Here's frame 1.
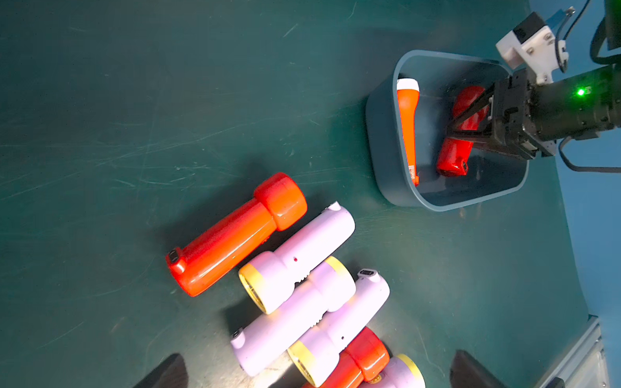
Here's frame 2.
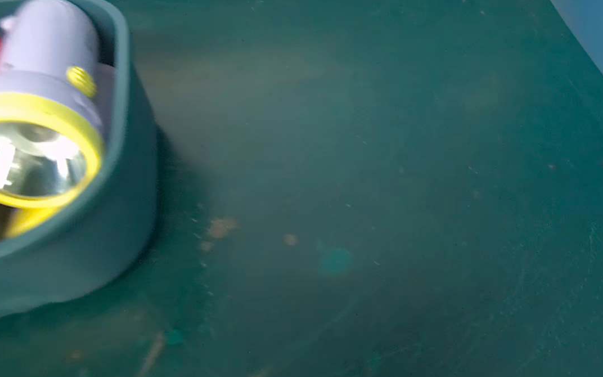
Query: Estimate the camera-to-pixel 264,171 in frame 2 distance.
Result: about 26.1 cm
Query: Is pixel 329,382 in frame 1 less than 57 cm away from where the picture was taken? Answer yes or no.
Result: yes
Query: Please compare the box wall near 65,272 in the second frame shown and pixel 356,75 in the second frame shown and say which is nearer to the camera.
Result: the box wall near 65,272 in the second frame shown
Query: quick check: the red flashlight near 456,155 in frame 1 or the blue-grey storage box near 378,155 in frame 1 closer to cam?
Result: the blue-grey storage box
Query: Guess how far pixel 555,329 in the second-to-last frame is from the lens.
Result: about 50.4 cm
